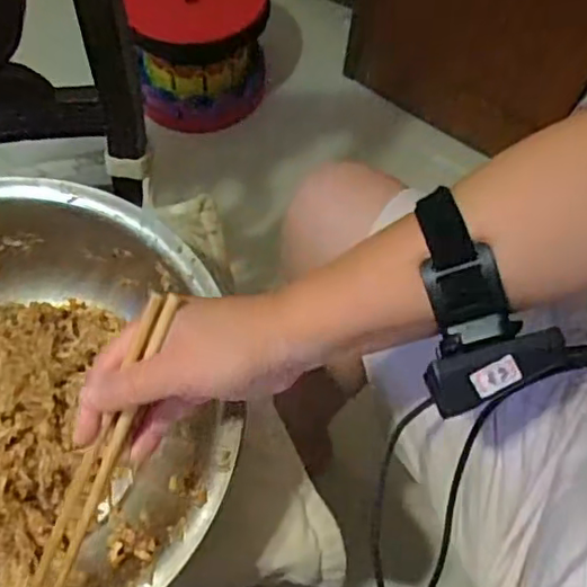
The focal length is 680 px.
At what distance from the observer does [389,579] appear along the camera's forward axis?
2.989ft

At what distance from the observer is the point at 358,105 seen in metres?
1.288

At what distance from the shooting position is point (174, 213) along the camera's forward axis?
62.2 cm

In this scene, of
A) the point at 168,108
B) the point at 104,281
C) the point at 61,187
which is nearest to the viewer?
the point at 61,187

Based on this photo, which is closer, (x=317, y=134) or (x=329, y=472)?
(x=329, y=472)

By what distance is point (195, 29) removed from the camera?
1.067 metres

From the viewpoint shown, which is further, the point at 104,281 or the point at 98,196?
the point at 104,281

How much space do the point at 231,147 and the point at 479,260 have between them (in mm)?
930

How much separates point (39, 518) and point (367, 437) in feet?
1.748

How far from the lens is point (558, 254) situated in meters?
0.350

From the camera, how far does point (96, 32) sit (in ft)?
1.831

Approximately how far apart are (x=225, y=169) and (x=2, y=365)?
2.547 feet

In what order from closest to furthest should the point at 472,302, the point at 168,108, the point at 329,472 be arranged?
1. the point at 472,302
2. the point at 329,472
3. the point at 168,108

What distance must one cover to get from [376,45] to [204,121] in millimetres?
383

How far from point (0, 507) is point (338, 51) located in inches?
43.70

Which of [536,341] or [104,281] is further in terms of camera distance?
[104,281]

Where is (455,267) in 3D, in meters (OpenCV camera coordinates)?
(0.081, -0.013, 0.349)

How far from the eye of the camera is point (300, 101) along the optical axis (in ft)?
4.125

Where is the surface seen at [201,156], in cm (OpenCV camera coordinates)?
(-16.5, -24.2, 119.7)

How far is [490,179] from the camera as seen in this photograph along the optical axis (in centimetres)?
36.3

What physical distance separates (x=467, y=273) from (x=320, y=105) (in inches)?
38.72

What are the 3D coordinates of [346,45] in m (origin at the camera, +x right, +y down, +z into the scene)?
(0.099, -0.482, 1.346)

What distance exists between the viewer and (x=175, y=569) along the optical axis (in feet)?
1.321
